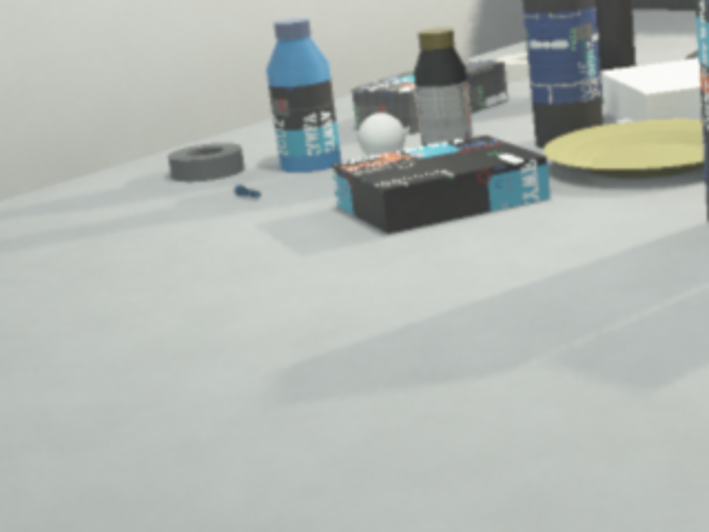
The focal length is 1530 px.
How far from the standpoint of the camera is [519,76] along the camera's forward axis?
1602 mm

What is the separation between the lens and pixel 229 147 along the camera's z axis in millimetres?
1345

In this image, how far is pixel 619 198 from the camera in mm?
1108

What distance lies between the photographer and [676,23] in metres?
1.87

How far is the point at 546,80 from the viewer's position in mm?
1264

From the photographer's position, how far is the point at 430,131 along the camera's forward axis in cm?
127.9

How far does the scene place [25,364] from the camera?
2.997 feet

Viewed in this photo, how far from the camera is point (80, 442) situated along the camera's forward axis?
2.580 ft
